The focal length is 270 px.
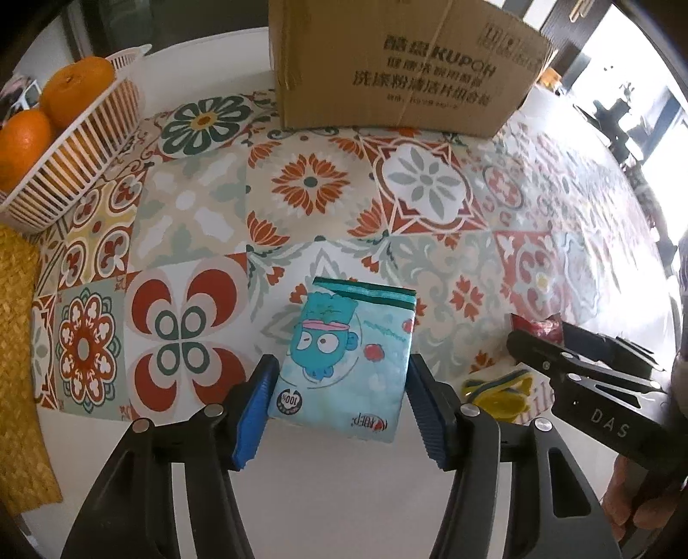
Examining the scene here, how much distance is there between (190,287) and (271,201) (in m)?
0.077

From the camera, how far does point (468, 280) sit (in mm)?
170

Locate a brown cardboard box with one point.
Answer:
(396,65)

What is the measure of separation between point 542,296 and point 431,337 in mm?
121

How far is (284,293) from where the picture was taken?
5.93 inches

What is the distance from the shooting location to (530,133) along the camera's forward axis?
26.5 centimetres

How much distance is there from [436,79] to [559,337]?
0.217m

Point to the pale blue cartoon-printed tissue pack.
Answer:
[344, 361]

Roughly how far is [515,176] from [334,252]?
22.2 centimetres

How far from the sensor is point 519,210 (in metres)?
0.202

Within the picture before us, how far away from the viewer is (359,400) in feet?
0.303

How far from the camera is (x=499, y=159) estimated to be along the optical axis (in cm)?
22.1

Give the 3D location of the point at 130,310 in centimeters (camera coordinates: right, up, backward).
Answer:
(-13.8, -1.2, -13.3)

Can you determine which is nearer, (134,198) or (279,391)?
(279,391)

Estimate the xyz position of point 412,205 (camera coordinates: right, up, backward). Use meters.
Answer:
(0.052, 0.063, -0.182)

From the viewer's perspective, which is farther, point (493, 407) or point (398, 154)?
point (398, 154)

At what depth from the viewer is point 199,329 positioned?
0.138m

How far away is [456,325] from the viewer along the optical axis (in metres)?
0.160

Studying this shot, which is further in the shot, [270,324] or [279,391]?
[270,324]
